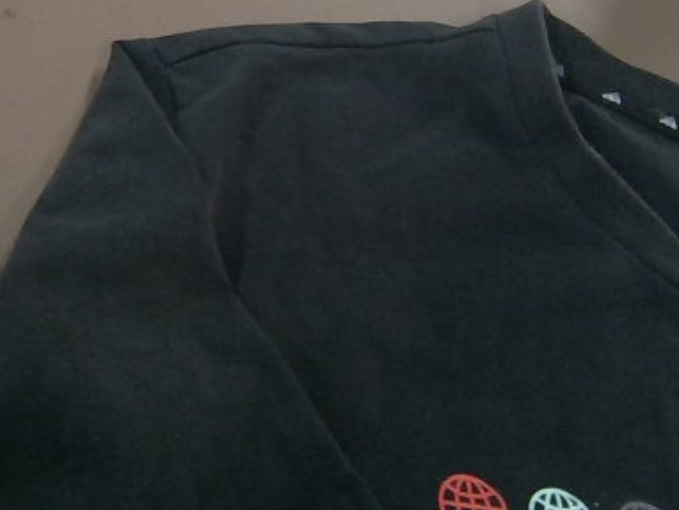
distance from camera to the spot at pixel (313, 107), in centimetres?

26.1 centimetres

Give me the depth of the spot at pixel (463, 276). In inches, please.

9.6 inches

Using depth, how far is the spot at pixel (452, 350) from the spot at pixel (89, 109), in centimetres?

12.8 centimetres

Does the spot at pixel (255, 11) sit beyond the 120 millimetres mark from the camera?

yes

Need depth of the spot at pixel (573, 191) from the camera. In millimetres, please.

267 millimetres

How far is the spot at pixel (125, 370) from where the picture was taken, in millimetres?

207 millimetres

